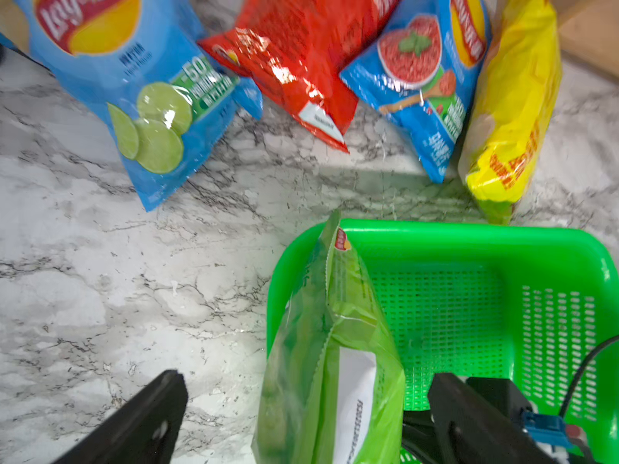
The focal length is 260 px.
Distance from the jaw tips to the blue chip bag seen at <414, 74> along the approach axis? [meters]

0.229 meters

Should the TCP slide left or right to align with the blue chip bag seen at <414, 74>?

Right

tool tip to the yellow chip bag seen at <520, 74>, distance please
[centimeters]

33.0 centimeters

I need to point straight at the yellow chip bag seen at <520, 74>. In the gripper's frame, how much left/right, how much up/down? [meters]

Right: 0.210 meters; up: 0.106 meters

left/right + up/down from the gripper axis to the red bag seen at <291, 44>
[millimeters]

Left: 13 millimeters; up: 126 millimeters

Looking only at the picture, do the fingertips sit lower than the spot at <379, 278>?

Yes

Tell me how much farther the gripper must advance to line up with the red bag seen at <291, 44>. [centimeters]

21.3 centimeters

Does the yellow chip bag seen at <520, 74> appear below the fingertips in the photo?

No

